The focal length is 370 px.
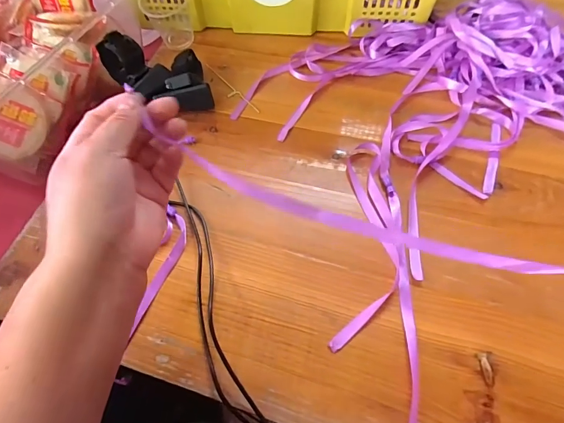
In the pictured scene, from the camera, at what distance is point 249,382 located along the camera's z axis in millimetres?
303

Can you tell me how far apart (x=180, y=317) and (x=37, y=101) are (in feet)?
1.030

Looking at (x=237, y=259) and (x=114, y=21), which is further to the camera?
(x=114, y=21)

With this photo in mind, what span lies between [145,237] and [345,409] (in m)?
0.203

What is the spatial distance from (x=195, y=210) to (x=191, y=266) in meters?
0.063

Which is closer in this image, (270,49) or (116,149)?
(116,149)

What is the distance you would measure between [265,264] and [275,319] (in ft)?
0.175

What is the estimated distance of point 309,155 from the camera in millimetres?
433

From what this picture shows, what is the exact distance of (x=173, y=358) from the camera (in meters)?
0.312

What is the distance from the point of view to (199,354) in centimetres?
31.3

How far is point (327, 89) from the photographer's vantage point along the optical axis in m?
0.485

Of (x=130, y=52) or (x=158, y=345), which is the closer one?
(x=158, y=345)

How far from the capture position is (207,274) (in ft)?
1.116

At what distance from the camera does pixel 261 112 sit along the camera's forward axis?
473 millimetres

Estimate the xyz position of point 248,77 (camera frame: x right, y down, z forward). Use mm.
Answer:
(-47, -183, 508)

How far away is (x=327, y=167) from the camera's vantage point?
42.2 centimetres

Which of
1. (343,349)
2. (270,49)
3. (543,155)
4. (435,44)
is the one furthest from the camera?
(270,49)

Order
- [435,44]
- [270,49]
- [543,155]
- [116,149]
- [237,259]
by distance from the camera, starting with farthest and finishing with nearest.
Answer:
[270,49], [435,44], [543,155], [237,259], [116,149]

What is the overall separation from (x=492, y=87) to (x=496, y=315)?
284mm

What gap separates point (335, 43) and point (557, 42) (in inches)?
10.64

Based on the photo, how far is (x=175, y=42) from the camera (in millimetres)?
560

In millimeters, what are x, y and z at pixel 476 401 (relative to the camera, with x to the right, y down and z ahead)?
(147, 144, 297)

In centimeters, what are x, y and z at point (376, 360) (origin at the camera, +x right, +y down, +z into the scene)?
(7.6, 12.2, 31.1)
